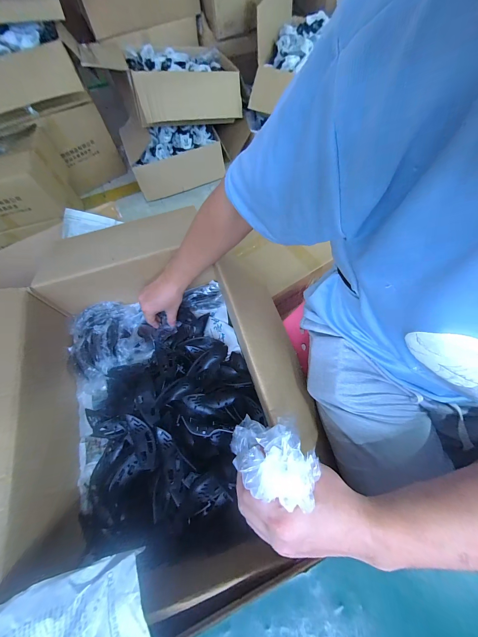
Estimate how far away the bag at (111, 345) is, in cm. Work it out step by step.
Endpoints: (69, 348), (144, 321)
Physical size ~ 17.6 cm
Apparent size = sqrt((144 - 69)**2 + (348 - 321)**2) = 80 px
Focal length ~ 250 px
Distance = focal length * physical size / apparent size = 250 * 17.6 / 80 = 55.0 cm
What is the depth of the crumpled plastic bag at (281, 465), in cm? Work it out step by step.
Endpoints: (287, 421), (287, 511)
Physical size ~ 10.0 cm
Apparent size = 511 - 421 = 90 px
Distance = focal length * physical size / apparent size = 250 * 10.0 / 90 = 27.8 cm
